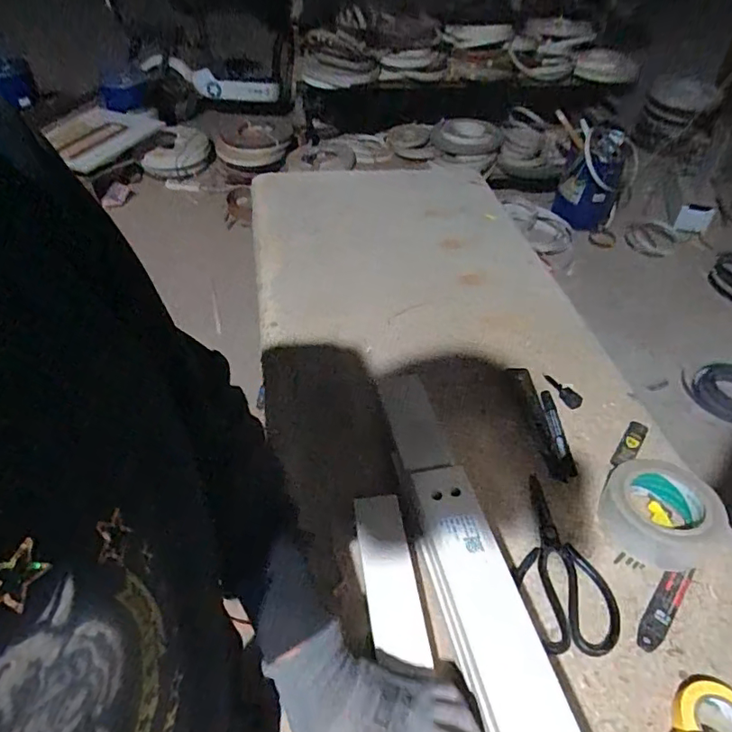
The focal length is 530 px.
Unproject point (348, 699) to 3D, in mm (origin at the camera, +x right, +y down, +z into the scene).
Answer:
(-13, 247, 390)

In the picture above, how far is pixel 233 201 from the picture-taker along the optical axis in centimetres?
250.0

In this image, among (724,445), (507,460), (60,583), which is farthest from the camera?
(724,445)

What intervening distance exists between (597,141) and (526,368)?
6.916ft

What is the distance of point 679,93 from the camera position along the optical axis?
2.02 m

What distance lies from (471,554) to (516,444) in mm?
200

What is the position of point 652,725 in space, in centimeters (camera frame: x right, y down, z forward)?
(24.8, 31.1, 45.4)

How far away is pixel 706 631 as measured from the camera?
51.4 centimetres

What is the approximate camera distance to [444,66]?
6.793ft

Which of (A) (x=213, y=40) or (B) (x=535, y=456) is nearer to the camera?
(B) (x=535, y=456)

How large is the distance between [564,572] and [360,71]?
167.3cm

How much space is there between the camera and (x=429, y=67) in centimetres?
192.3

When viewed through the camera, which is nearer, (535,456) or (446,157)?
(535,456)

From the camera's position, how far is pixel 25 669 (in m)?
0.21

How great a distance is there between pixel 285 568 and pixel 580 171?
2526mm

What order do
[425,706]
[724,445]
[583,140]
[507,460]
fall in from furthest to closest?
[583,140] → [724,445] → [507,460] → [425,706]

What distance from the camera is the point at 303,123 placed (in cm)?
239.2

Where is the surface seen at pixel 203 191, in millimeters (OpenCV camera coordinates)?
(-806, -864, 2601)

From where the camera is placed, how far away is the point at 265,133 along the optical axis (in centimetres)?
218.8

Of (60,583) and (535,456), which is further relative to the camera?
(535,456)

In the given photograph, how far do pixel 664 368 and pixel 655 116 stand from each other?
98.9cm

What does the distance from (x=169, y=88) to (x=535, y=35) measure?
1629 millimetres

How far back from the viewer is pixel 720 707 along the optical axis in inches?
17.99
